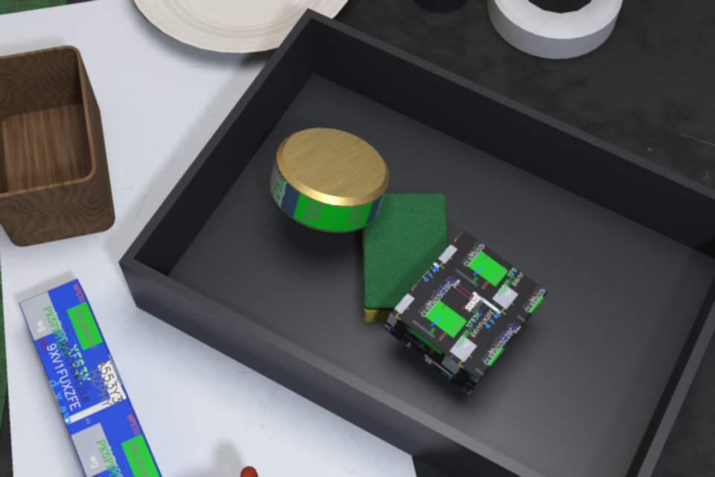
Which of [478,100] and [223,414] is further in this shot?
[478,100]

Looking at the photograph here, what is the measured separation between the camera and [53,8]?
95.3 cm

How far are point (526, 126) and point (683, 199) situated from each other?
12.8 centimetres

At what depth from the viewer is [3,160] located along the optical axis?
34.10 inches

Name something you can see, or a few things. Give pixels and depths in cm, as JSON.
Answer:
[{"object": "box", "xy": [465, 311], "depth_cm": 75.5}, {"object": "can", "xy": [328, 179], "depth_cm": 77.6}]

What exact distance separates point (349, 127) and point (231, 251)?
14.7 cm

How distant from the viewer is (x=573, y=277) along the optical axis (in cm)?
83.0

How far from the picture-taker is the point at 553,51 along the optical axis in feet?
3.01

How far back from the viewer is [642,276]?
0.83 metres

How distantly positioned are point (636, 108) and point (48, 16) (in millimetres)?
514

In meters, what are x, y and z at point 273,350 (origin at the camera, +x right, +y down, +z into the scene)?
(-0.057, 0.076, 0.734)

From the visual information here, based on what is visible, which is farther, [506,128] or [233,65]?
[233,65]

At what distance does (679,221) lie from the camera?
32.42 inches

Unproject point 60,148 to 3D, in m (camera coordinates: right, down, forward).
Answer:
(-0.241, -0.073, 0.880)

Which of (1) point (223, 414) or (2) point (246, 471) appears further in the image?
(1) point (223, 414)

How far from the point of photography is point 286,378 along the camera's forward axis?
2.523 ft

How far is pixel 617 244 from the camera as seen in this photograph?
2.769ft

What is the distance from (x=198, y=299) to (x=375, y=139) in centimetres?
22.8
